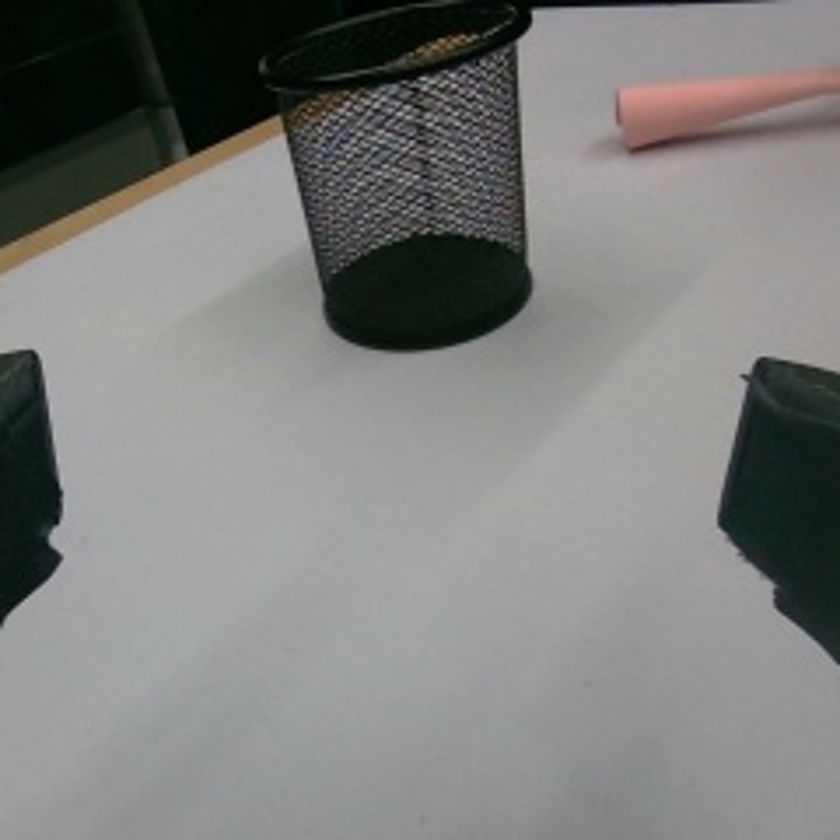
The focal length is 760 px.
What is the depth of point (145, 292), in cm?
36.7
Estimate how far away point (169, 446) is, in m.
0.26
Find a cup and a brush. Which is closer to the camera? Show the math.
Cup: at (418, 173), depth ≈ 25.3 cm
Brush: at (817, 89), depth ≈ 36.2 cm
Compare the depths: 25.3 < 36.2
Answer: cup
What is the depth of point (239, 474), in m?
0.24
